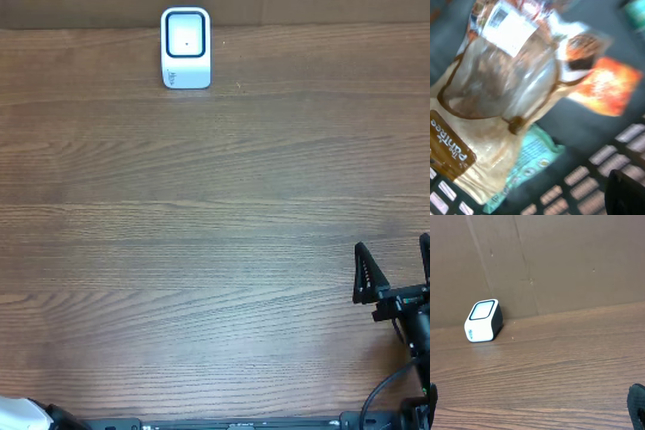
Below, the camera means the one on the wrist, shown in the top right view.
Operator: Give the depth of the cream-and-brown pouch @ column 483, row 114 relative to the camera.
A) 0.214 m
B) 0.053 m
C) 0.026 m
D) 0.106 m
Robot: A
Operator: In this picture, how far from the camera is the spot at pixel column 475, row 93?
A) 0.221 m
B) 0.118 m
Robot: A
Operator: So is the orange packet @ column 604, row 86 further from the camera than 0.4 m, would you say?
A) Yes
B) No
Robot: B
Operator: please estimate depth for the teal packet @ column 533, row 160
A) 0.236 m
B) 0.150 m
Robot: A
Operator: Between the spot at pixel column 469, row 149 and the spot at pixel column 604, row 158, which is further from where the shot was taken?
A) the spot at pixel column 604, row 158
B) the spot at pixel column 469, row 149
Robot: A
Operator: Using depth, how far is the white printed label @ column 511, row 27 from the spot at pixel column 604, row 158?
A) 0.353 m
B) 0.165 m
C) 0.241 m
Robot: B
